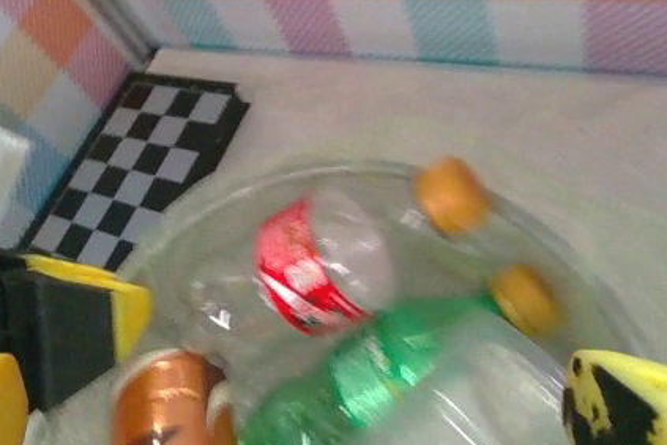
Query: Shift needed to aim at the copper Nescafe label, excluding any forward motion?
A: 5.1 cm to the left, 15.6 cm down
B: 5.1 cm to the right, 15.6 cm down
C: 5.1 cm to the right, 15.6 cm up
D: 5.1 cm to the left, 15.6 cm up
Result: A
Query: my fingertips and the yellow cap located at (453, 198), less than 7 cm apart?
A: No
B: Yes
Result: A
Query: How far forward until the jaws are level with the copper Nescafe label?
A: 5.8 cm
B: 12.2 cm
Result: B
